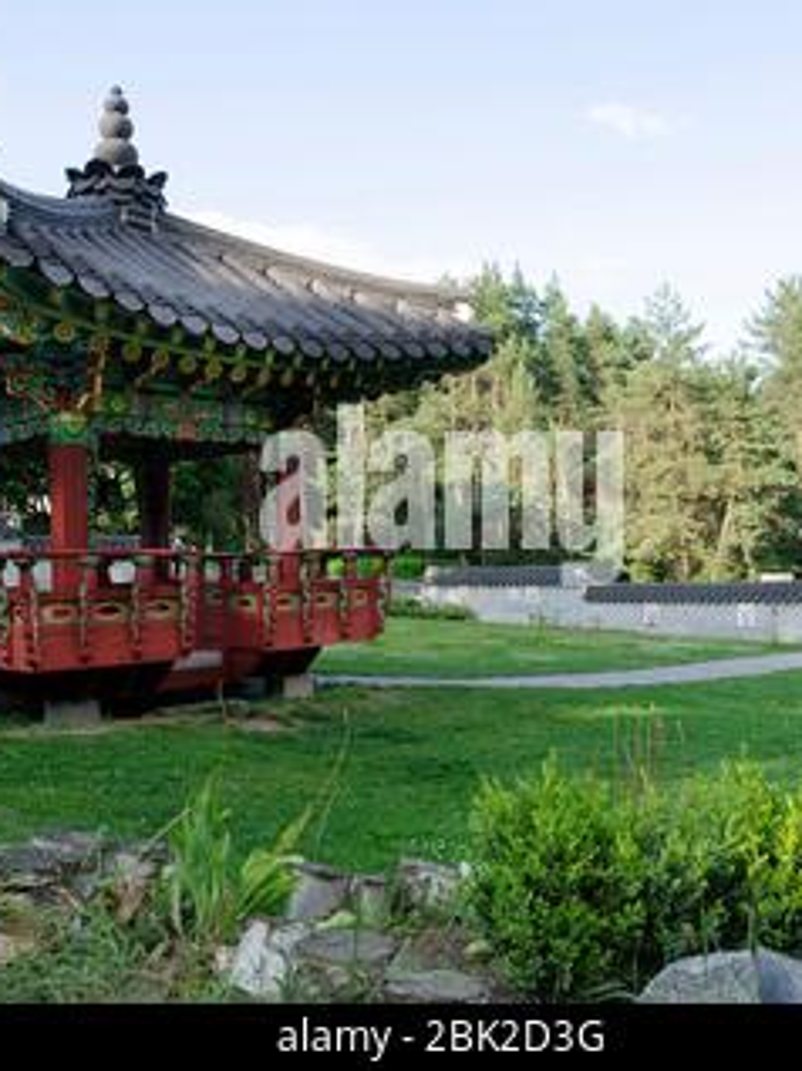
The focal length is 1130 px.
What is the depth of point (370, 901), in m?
3.943
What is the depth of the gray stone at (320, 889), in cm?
401.6
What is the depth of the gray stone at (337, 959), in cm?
340.5
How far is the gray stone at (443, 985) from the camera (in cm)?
328.4
